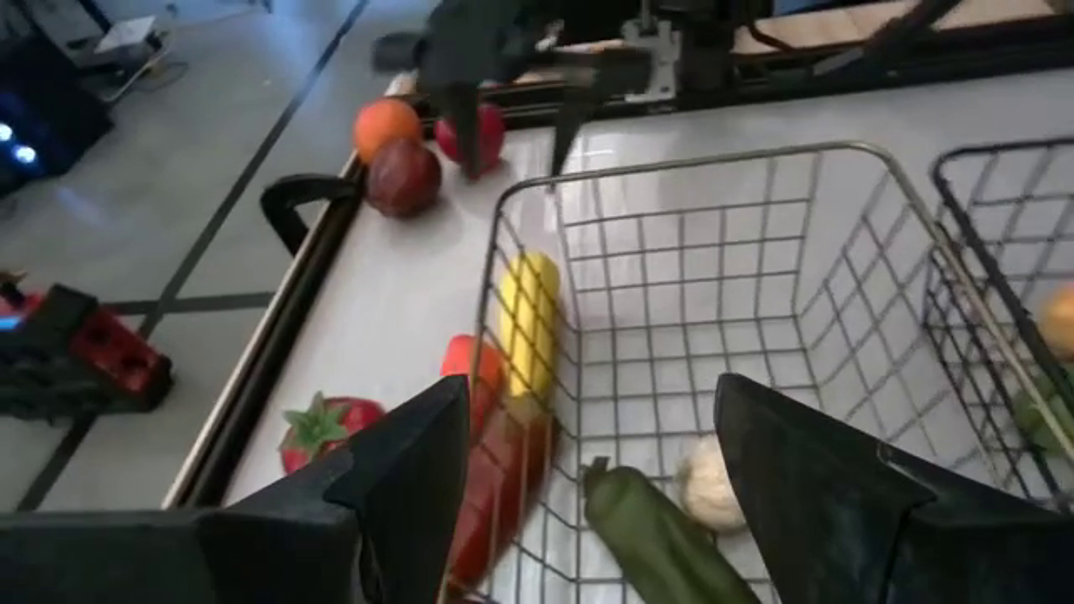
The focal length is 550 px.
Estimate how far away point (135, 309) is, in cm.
187.7
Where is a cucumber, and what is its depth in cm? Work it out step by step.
Position in the image: (673, 562)
Edge pixels: (623, 573), (691, 520)
Size in pixels = √((691 − 623)² + (573 − 520)²) = 86 px
Physical size ≈ 4.4 cm
Depth = focal length × physical size / size in pixels = 550 × 4.4 / 86 = 28.1 cm
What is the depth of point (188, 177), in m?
2.426
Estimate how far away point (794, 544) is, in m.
0.078
